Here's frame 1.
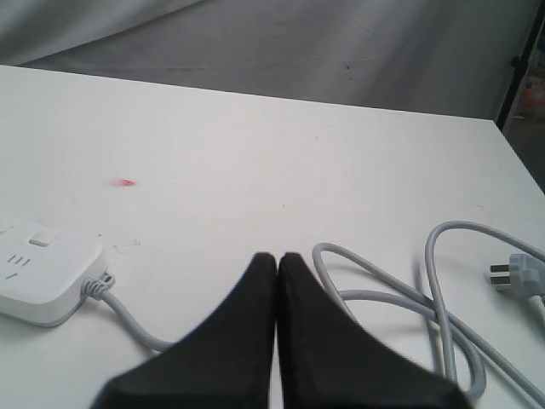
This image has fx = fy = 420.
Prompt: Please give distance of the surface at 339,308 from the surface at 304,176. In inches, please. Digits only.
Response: 16.0

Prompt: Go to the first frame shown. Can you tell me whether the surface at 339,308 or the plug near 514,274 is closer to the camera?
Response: surface at 339,308

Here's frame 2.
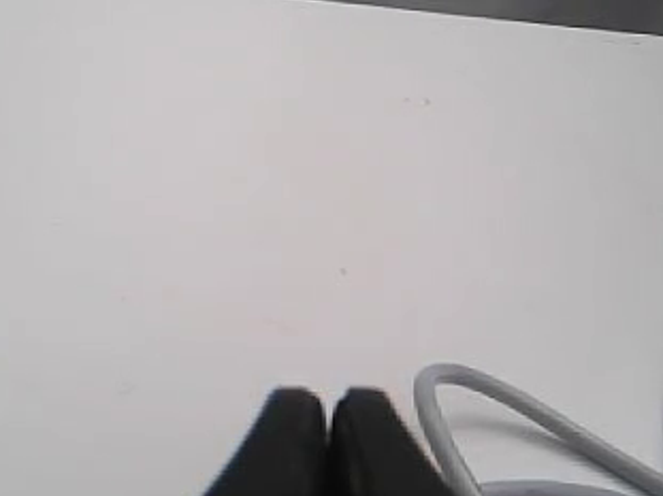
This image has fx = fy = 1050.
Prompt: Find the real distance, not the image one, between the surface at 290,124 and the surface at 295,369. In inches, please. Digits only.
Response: 7.3

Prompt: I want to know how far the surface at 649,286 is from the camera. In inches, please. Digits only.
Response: 17.7

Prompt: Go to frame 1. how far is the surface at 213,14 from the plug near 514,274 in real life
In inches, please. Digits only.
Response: 40.1

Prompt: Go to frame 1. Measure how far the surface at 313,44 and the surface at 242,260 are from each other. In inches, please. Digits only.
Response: 36.9

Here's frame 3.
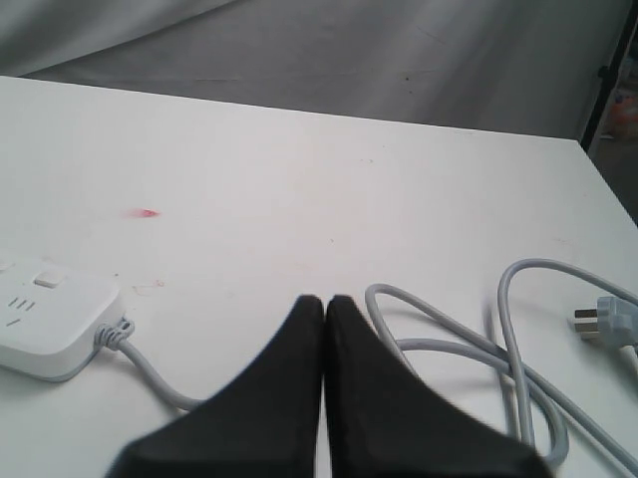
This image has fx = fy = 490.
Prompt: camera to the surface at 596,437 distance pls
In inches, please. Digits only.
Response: 11.7

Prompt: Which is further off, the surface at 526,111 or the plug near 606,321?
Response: surface at 526,111

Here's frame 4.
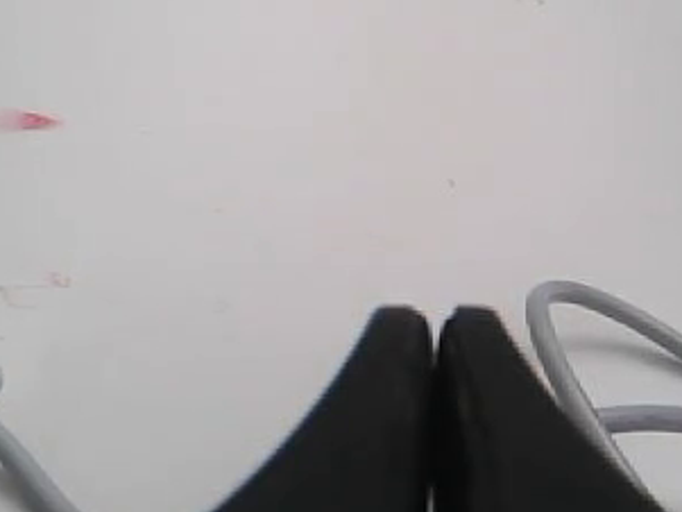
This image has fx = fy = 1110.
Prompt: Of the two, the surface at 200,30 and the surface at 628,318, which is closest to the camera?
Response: surface at 628,318

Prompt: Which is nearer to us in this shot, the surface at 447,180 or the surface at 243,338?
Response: surface at 243,338

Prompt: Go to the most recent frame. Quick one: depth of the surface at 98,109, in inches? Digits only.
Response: 18.4

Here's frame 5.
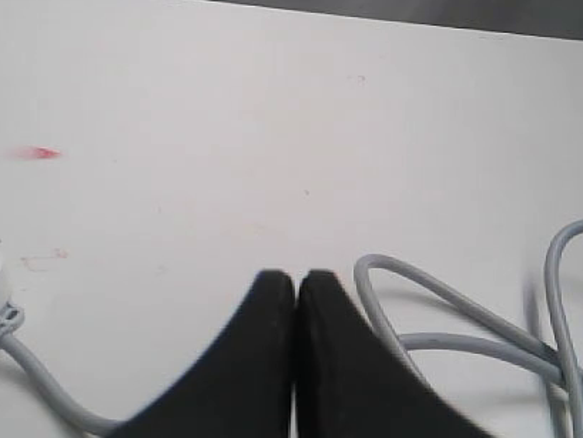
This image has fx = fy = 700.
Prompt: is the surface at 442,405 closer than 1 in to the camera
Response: nope

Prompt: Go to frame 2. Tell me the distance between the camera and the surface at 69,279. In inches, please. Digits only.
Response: 16.6

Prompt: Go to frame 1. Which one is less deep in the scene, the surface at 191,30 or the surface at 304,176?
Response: surface at 304,176

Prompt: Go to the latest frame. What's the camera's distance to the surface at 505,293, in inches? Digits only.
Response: 15.2

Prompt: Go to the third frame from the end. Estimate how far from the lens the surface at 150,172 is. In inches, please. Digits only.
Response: 20.3

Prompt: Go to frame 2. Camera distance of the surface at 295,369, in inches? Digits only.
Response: 15.4

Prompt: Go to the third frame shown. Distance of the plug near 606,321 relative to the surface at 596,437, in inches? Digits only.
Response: 3.5

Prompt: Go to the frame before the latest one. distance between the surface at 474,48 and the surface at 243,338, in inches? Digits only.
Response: 8.4

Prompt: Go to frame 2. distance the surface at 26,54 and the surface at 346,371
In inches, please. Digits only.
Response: 11.8

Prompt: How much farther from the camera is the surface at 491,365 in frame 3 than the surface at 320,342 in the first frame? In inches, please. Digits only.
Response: 10.3

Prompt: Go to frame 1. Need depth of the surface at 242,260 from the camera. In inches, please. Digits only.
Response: 14.6

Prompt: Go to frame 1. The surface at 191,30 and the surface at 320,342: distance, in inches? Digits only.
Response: 47.6

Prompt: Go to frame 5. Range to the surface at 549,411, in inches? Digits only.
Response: 13.0

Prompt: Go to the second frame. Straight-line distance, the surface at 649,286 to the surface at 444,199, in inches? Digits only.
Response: 4.0

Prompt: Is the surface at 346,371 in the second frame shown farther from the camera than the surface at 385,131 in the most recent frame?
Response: nope

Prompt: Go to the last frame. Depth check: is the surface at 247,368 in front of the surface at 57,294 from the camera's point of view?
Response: yep

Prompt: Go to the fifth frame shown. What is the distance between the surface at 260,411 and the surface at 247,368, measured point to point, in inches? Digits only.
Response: 0.4

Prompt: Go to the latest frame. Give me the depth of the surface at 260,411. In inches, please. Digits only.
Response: 2.9

